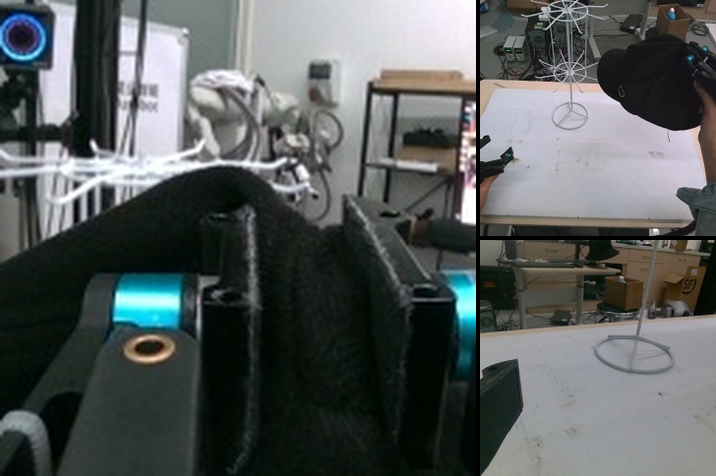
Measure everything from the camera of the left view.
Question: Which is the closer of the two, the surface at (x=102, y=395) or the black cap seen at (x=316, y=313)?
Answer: the surface at (x=102, y=395)

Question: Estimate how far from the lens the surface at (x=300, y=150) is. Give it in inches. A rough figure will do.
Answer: around 132 in

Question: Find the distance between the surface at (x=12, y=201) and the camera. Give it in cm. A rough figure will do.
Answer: around 234 cm

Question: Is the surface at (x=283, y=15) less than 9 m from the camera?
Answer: yes

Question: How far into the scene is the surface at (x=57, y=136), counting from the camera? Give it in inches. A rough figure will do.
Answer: around 60 in

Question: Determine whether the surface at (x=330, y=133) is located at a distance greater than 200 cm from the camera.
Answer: yes

